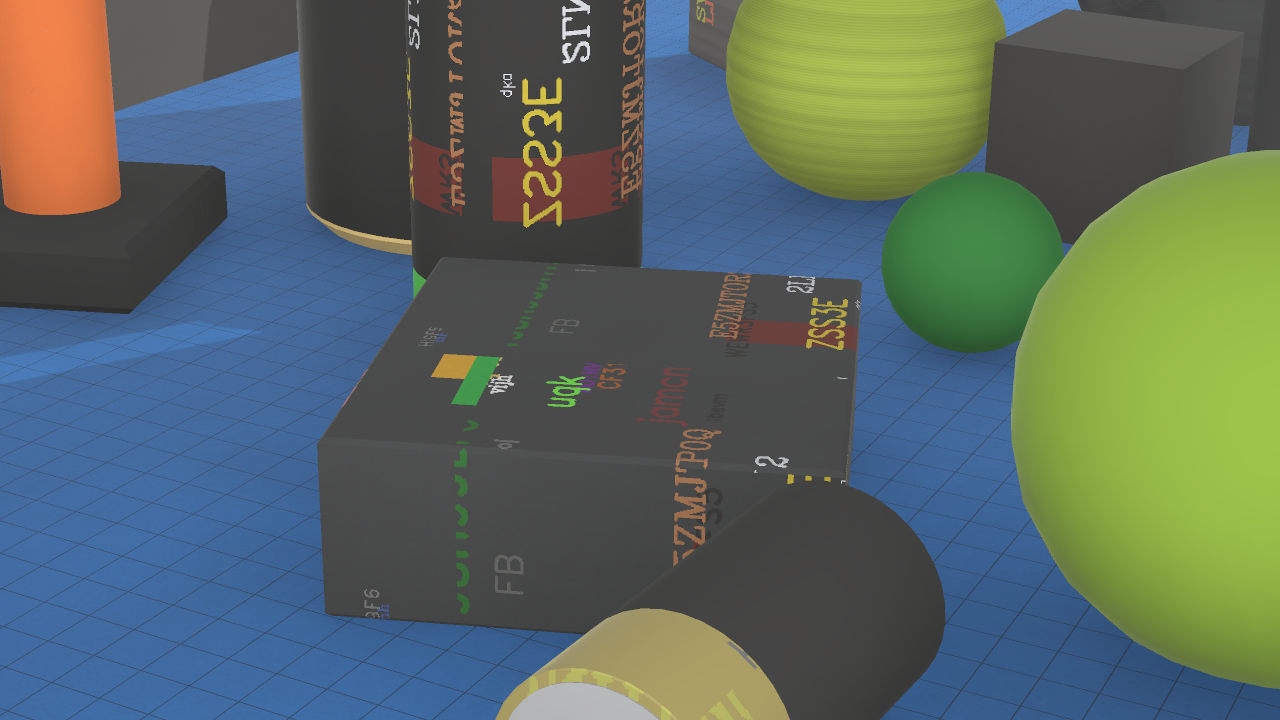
The distance from the ball at pixel (969, 260) to the box at pixel (574, 435) is one hundred twenty-one millimetres.
The distance from the block at pixel (1107, 108) to pixel (72, 301) is two hundred thirty-one millimetres.
The distance from pixel (1263, 162) to pixel (744, 362) is eighty-eight millimetres.
The distance from pixel (1227, 492) to pixel (44, 339) is two hundred fifty-one millimetres.
The distance from pixel (895, 281) to pixel (448, 693) is one hundred fifty-two millimetres.
In camera coordinates, the box at pixel (574, 435) has a depth of three hundred six millimetres.
Between the block at pixel (1107, 108) and pixel (448, 693), the one closer to the camera is pixel (448, 693).
